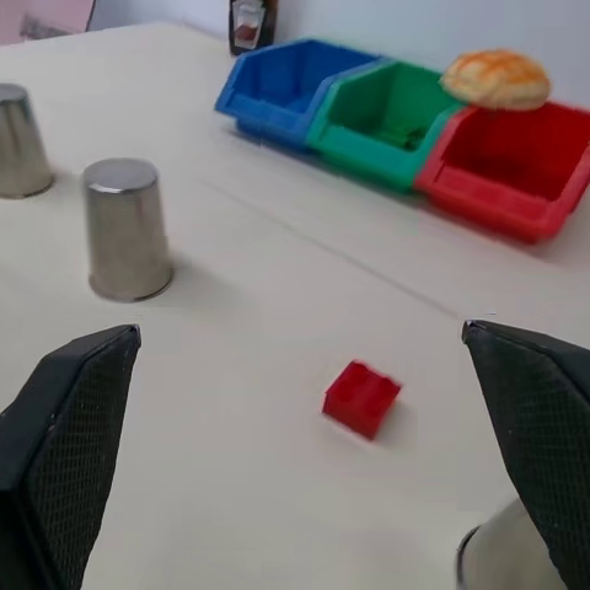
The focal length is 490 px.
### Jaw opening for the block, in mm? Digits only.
31

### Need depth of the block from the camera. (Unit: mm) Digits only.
252

